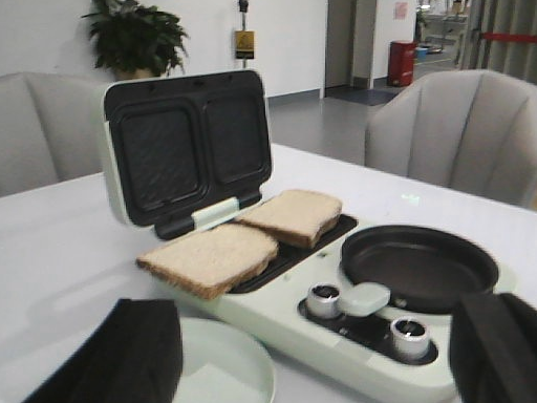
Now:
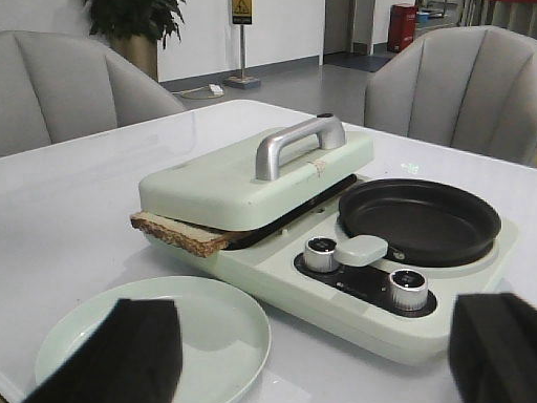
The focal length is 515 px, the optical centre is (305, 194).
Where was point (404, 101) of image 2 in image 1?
[403, 140]
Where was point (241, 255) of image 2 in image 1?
[245, 299]
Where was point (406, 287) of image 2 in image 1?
[408, 335]
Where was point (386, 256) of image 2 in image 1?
[388, 304]
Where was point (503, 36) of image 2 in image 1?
[500, 80]
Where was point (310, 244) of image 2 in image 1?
[314, 290]
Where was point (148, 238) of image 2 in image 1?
[153, 281]
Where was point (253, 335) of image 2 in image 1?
[258, 379]
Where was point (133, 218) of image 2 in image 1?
[139, 260]
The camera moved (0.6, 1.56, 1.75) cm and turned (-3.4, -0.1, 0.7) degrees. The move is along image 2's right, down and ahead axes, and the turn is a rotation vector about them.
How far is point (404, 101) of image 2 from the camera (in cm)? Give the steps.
Match in image 1: (403, 140)
Lens distortion: small
With the camera's turn undone = (403, 140) rotated by (3.4, 0.1, -0.7) degrees = (404, 108)
Disparity in y = 108 - 101 = 7 px, too small to triangulate
Depth by eye ~ 144.1 cm
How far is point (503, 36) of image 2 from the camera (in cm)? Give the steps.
Match in image 1: (500, 80)
Lens distortion: small
With the camera's turn undone = (500, 80) rotated by (3.4, 0.1, -0.7) degrees = (502, 45)
Disparity in y = 45 - 36 = 9 px, too small to triangulate
Depth by eye ~ 134.0 cm
